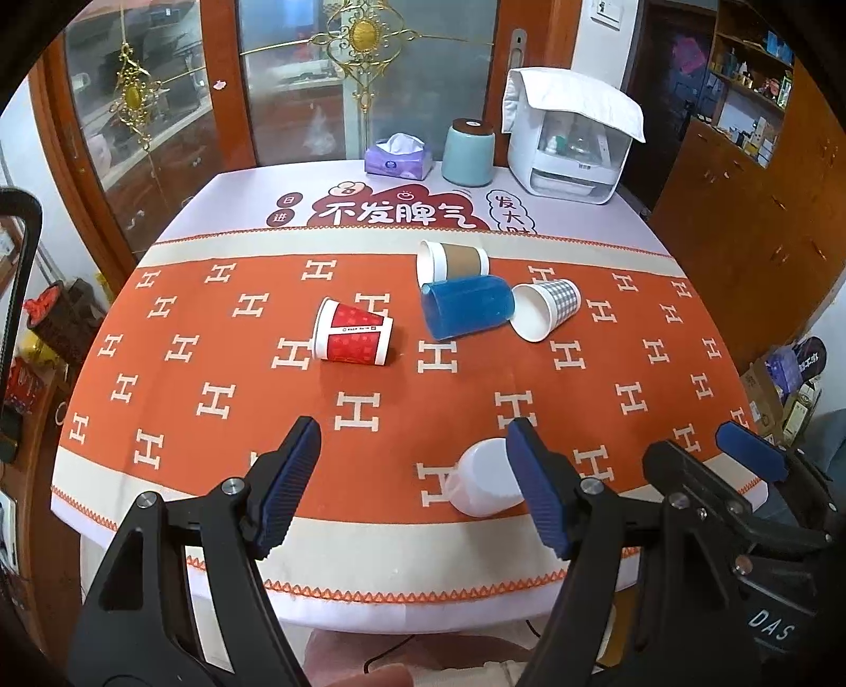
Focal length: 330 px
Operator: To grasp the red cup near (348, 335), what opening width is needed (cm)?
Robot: 7.9
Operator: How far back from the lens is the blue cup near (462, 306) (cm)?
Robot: 36.9
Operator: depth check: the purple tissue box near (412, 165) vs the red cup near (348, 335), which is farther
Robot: purple tissue box
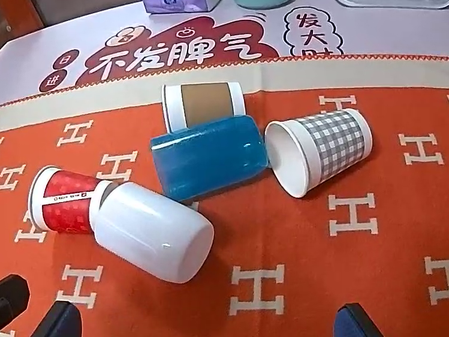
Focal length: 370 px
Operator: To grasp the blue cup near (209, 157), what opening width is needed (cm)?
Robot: 6.6
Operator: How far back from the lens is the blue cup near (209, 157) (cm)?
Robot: 34.0
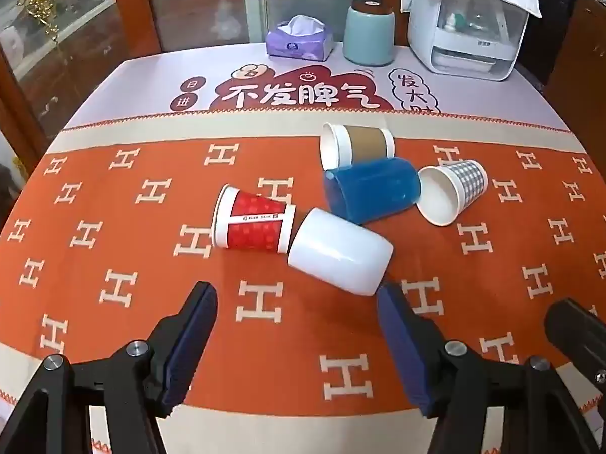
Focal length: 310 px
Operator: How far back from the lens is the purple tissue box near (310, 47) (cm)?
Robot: 61.2
